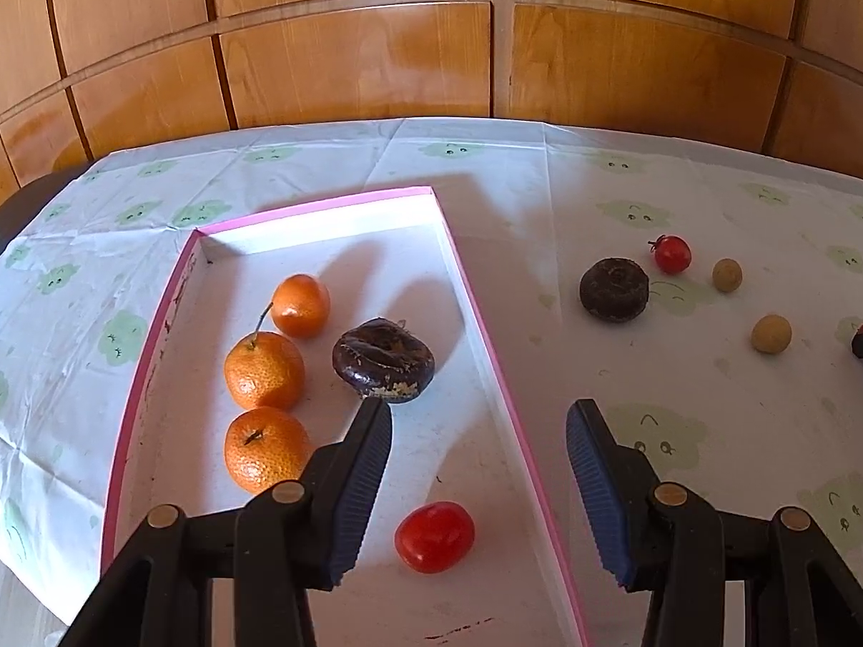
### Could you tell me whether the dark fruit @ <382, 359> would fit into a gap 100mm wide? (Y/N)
Y

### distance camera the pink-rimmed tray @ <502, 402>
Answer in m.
about 0.179m

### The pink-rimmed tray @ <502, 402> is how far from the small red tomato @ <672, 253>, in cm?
about 18.2cm

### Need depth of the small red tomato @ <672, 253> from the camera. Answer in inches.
about 11.3in

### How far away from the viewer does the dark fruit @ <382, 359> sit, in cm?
about 18.8cm

